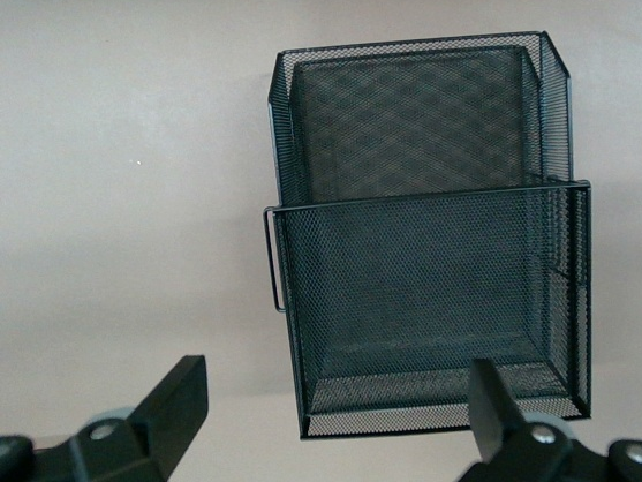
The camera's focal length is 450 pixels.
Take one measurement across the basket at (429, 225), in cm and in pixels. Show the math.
True span ≈ 37.3 cm
Edge pixels: (414, 40), (443, 429)
Span in pixels = √((443 − 414)² + (429 − 40)²) = 390 px
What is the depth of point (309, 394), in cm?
40.5
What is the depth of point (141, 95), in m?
0.481
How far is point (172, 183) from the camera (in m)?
0.496
